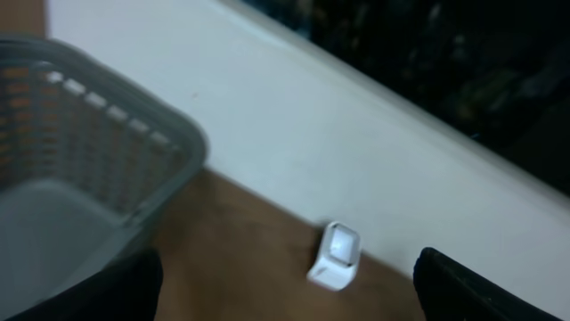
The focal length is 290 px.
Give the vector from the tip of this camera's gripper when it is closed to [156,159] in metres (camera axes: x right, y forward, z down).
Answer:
(-0.187, 0.320, -0.036)

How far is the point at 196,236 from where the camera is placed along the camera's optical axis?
59.1cm

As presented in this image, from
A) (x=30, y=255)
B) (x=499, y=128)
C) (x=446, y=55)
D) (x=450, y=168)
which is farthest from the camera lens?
(x=499, y=128)

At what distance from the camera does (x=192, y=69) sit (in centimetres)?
60.3

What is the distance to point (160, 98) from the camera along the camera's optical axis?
659 mm

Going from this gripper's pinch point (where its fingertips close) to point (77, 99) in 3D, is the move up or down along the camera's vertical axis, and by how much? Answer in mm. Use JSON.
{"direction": "up", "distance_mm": 118}

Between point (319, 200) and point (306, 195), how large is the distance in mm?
32

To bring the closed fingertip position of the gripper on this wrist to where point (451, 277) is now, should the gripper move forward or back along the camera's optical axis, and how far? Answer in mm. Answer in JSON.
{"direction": "back", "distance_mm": 20}

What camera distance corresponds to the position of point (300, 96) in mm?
578

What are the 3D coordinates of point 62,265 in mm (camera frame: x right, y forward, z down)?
(-332, 424, 155)

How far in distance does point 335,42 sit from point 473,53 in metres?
0.298

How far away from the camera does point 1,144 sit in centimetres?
40.2

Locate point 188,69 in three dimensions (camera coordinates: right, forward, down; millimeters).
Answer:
(-207, 605, -190)

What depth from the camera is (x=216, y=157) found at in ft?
2.342

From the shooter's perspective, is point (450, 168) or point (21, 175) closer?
point (21, 175)

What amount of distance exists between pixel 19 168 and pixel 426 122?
27.90 inches

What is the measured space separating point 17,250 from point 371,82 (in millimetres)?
654

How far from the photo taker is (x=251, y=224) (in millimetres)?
671

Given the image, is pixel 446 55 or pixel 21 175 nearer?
pixel 21 175

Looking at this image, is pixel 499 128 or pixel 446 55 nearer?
pixel 446 55

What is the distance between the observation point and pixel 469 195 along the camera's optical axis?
608mm

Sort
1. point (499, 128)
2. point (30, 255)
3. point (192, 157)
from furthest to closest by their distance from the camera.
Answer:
point (499, 128)
point (30, 255)
point (192, 157)

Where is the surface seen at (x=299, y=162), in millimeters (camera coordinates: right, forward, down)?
(29, 665, 5)

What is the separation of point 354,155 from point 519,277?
0.522 metres

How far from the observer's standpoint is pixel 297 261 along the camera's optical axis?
25.78 inches

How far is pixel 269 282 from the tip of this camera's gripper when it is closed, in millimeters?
538

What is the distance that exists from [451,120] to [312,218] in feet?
1.361
